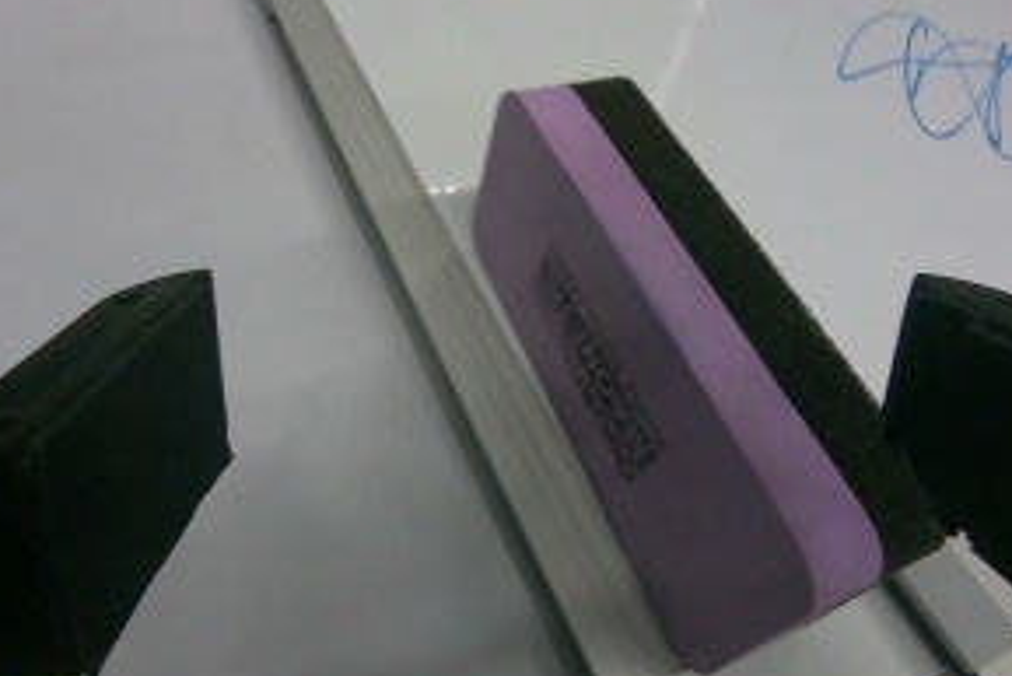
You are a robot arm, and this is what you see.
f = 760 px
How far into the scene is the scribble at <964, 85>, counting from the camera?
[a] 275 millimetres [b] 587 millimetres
a
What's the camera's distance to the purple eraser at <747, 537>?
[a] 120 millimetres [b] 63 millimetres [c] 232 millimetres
a
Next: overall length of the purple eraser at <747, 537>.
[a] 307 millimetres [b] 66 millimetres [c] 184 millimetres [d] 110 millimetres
d
